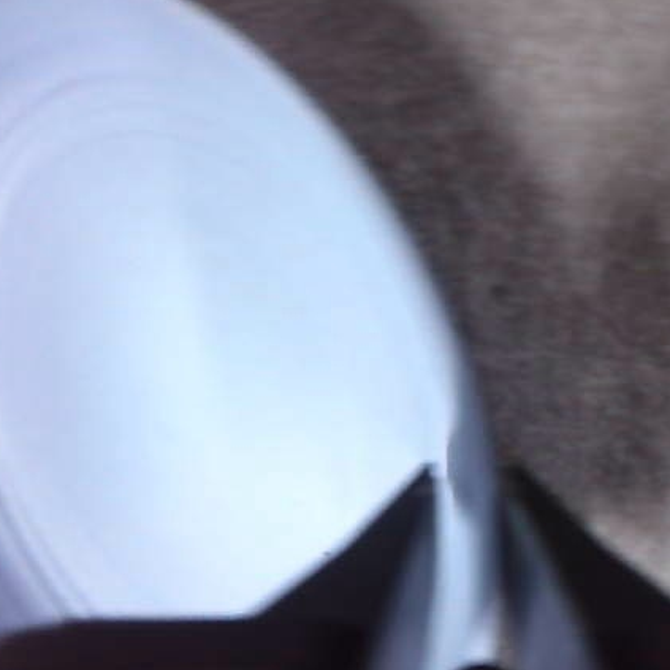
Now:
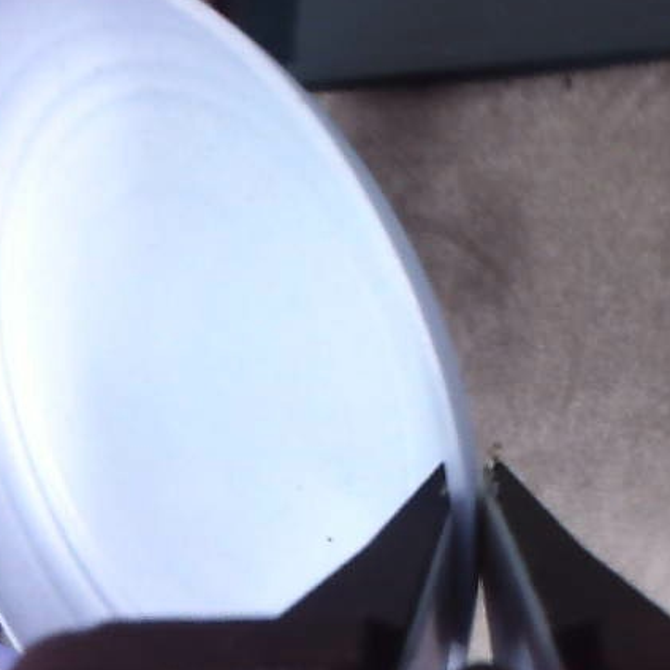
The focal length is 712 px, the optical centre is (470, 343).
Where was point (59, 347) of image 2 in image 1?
out of view
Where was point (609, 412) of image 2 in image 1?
hidden
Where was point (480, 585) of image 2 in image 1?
on the gripper
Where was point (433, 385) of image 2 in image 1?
moved
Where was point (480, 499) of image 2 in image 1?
on the gripper
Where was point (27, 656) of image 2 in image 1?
on the gripper
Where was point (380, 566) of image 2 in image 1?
on the gripper
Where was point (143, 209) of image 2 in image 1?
out of view
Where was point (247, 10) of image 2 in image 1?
out of view
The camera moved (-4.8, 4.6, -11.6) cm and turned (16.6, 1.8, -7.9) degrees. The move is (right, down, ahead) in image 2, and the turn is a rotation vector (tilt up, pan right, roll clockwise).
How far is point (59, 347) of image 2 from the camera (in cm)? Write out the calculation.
Match in image 1: out of view, so can't triangulate
Depth by eye ~ 20.7 cm
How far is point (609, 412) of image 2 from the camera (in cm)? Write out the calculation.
Match in image 1: hidden, so can't triangulate
Depth by eye ~ 24.4 cm
